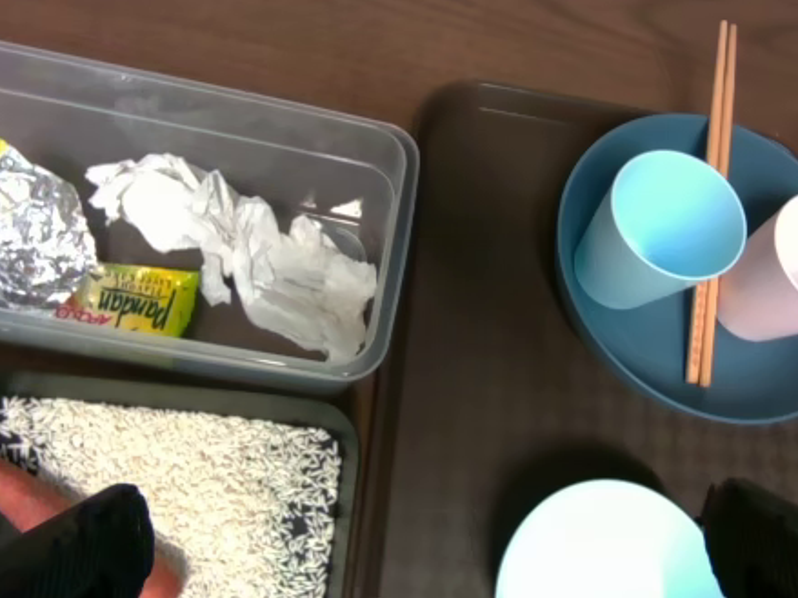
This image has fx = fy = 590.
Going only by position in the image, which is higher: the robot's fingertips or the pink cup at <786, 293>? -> the pink cup at <786, 293>
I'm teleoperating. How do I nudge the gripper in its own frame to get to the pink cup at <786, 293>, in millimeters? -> right: 196 mm / down: 62 mm / forward: 218 mm
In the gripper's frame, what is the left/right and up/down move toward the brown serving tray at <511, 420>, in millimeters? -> right: 52 mm / down: 145 mm
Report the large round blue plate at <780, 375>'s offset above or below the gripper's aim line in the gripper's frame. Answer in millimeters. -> down: 127 mm
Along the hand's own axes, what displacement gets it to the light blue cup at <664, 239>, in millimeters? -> right: 148 mm / down: 52 mm / forward: 274 mm
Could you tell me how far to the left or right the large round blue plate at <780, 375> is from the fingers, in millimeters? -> right: 221 mm
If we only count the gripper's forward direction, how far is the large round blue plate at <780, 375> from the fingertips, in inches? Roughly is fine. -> 9 in
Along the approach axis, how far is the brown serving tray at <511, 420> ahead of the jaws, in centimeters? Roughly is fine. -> 22 cm
